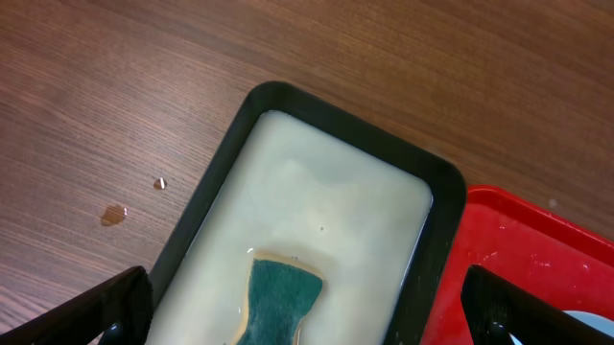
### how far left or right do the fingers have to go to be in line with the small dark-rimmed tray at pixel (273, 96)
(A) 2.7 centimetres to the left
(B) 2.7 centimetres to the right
A

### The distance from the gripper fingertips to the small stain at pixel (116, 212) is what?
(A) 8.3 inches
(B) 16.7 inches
A

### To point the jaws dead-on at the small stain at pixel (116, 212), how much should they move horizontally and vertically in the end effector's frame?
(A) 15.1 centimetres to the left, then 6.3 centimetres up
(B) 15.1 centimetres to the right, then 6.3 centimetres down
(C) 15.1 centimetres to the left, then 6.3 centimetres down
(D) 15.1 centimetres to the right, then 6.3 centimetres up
C

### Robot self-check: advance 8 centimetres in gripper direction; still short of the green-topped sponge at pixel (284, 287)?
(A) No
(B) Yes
B

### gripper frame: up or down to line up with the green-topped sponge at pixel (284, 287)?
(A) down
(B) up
A

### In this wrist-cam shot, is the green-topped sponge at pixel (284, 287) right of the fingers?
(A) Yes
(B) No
B

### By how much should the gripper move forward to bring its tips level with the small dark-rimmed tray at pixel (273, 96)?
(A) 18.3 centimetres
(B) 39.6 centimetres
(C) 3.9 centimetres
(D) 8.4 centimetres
A

